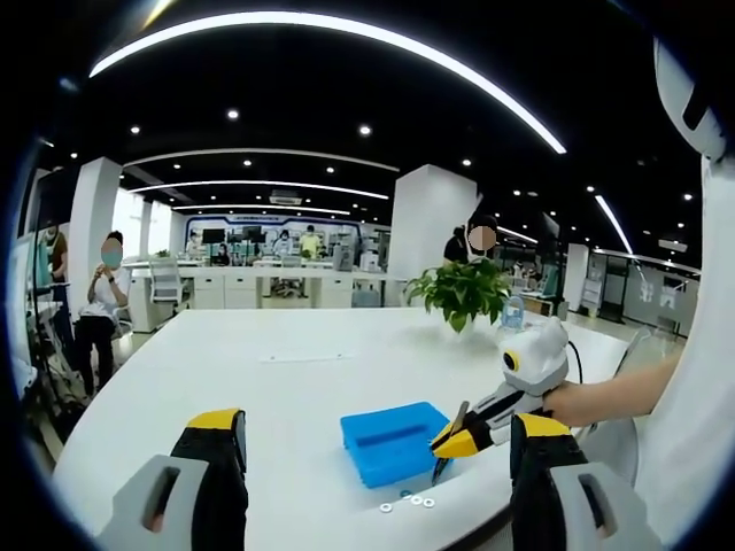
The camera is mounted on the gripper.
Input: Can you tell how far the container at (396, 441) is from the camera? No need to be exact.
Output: 0.4 meters
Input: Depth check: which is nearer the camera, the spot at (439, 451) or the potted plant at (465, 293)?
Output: the spot at (439, 451)
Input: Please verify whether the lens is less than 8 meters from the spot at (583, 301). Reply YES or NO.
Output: YES
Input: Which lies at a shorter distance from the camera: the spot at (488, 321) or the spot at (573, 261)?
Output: the spot at (488, 321)
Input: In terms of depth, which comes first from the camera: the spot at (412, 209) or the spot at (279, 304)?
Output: the spot at (412, 209)
